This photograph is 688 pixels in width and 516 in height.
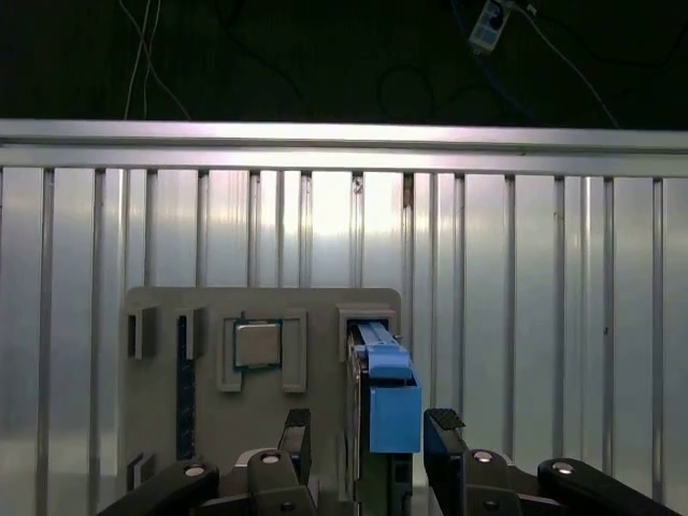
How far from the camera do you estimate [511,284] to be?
0.336 metres

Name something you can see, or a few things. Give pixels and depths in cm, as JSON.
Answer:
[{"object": "disk", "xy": [391, 399], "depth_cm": 17.1}]

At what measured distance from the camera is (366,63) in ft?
3.835

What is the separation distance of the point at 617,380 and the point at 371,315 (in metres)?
0.210

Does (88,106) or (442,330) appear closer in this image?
(442,330)

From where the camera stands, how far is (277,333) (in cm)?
31.3

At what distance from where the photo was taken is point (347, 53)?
1168 mm

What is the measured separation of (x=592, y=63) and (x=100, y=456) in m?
1.434

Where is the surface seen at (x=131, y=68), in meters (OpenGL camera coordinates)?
(-0.578, 0.537, -1.164)

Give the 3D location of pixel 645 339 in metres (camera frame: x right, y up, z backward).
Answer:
(0.242, -0.061, -0.336)

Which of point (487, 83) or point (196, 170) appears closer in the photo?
point (196, 170)

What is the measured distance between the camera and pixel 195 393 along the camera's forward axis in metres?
0.317

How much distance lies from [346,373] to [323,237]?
105mm

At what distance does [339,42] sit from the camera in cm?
116.7

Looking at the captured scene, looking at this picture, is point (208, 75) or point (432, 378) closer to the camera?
point (432, 378)

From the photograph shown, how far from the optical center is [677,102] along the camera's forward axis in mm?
1200

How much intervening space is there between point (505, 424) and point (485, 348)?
0.200 feet

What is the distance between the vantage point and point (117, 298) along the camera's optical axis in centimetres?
32.8
